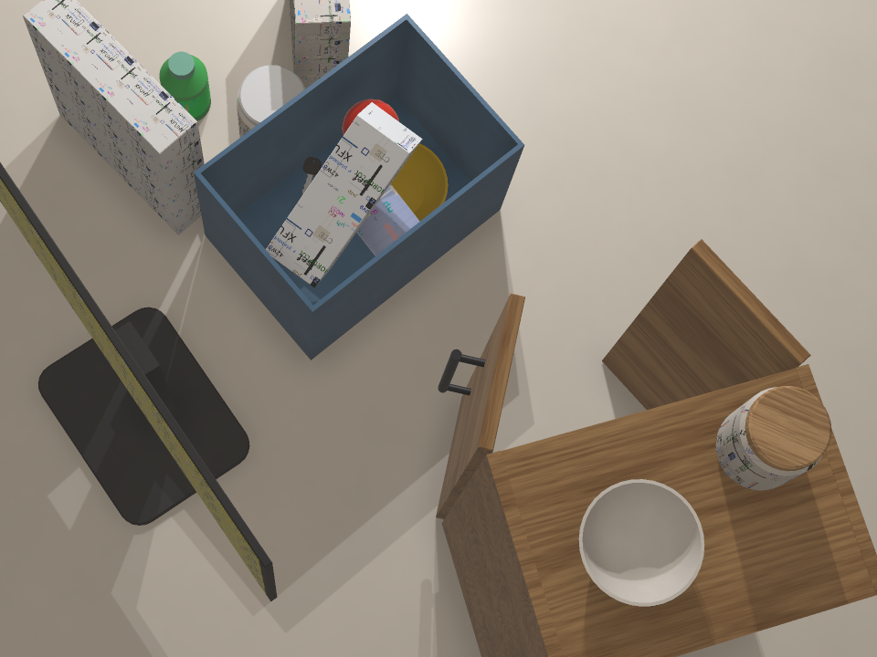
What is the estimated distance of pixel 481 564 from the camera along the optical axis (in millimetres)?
1627

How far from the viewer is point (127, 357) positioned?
140.7 centimetres

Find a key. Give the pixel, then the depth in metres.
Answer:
(311,170), 1.854 metres

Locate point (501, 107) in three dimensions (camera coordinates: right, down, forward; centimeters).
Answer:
(7.8, -27.7, 199.8)

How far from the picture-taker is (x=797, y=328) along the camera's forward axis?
1.96 metres

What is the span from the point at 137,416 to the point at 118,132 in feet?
1.09

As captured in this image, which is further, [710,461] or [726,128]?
[726,128]

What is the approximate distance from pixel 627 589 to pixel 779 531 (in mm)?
152

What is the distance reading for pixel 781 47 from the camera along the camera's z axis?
6.732 feet

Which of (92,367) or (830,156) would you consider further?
(830,156)

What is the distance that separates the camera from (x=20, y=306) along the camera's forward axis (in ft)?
6.18

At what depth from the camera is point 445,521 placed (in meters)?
1.82

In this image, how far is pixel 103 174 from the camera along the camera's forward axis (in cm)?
193.2

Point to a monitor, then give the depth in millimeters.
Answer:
(120, 421), 1848 millimeters

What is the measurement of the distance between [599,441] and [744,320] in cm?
19.2

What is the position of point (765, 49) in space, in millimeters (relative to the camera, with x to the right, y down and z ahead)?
(419, -358, 2049)

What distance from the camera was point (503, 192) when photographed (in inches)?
74.48

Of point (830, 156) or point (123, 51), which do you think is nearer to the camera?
point (123, 51)

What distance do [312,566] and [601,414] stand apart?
386mm
